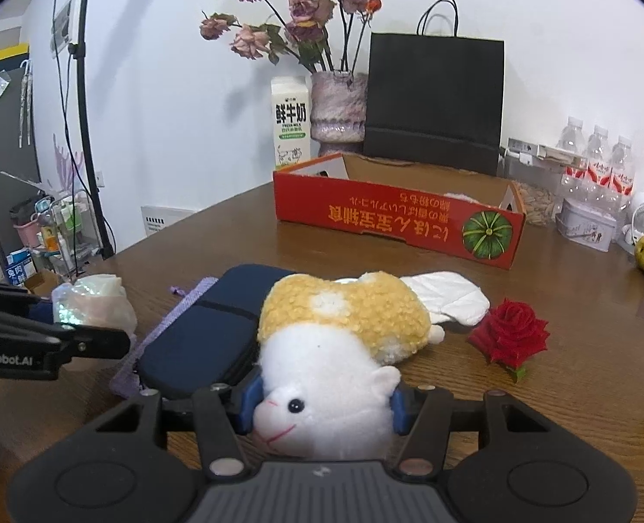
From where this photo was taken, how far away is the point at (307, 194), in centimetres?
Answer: 41
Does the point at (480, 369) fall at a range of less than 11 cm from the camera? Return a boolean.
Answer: False
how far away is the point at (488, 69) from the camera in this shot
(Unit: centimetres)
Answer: 41
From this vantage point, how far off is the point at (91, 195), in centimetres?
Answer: 65
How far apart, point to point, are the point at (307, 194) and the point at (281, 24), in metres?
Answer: 0.51
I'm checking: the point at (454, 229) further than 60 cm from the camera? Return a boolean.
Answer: False
